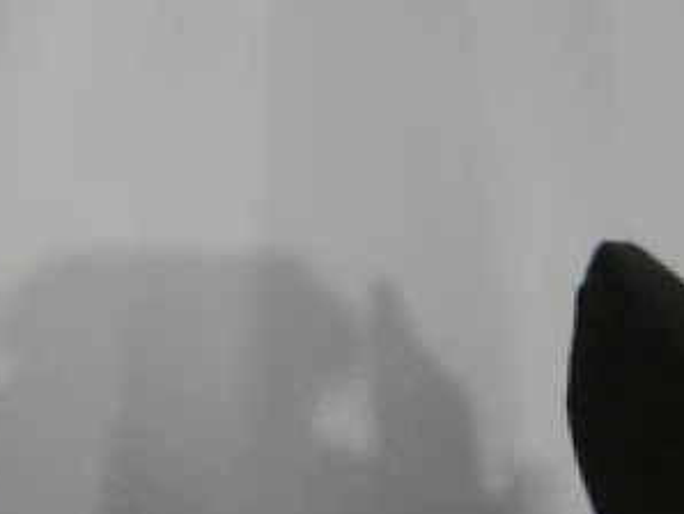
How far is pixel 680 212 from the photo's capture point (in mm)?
293

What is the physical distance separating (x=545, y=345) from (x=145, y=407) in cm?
9.6

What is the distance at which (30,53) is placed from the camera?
29.6cm

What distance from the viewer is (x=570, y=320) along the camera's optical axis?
281 millimetres

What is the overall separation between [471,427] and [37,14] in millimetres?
157

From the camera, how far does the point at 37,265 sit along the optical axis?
277mm

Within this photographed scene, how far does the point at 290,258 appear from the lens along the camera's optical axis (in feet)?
0.92

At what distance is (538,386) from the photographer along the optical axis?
27.5 centimetres

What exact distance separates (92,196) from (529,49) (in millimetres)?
124

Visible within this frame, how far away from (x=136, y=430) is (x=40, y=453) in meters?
0.02

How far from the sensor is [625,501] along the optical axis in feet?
0.36

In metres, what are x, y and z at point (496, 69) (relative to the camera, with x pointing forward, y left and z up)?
(0.304, -0.042, 0.051)

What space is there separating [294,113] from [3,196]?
78mm

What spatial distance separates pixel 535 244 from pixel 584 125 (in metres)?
0.04

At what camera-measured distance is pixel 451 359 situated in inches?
10.86

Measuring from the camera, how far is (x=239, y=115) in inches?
11.57

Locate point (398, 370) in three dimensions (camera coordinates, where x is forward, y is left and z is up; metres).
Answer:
(0.274, -0.013, -0.026)

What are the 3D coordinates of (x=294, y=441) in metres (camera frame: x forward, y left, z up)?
(0.267, 0.011, -0.042)
